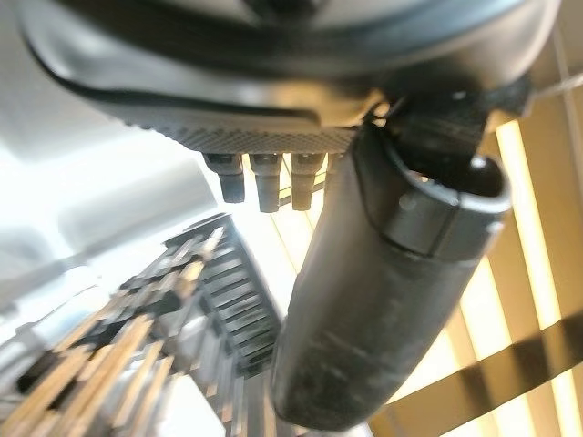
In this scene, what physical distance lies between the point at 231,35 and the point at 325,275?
0.177 feet

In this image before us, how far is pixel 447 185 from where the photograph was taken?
2.54 inches

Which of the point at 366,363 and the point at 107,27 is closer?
the point at 107,27

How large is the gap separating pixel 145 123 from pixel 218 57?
2.9 centimetres

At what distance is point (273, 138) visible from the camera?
7.4 centimetres

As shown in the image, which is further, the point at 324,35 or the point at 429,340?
the point at 429,340

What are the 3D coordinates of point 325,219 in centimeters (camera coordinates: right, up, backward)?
(0.6, 0.3, -7.3)

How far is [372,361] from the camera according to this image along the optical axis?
0.243 feet

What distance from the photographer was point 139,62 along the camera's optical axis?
0.150ft

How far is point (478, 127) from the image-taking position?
5.6 centimetres

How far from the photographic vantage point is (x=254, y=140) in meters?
0.075

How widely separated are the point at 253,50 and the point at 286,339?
0.080m

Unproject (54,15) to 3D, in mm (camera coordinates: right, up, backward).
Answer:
(-40, 34, -43)

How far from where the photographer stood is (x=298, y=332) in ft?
0.272

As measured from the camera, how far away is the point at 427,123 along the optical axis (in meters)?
0.056

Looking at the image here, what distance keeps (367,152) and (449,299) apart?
4.1 cm

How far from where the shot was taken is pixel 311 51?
0.144 feet

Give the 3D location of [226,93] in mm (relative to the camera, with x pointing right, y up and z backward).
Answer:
(-14, 25, -50)

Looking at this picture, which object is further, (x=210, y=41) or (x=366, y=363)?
(x=366, y=363)
